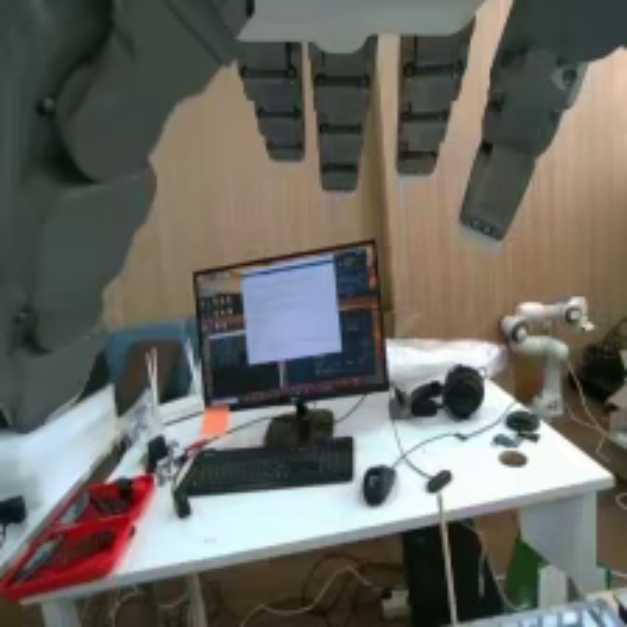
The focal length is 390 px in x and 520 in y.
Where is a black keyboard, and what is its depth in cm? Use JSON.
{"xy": [211, 471], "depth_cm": 91.4}
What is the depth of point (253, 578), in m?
1.618
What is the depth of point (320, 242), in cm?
262.8
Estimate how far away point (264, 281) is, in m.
1.095
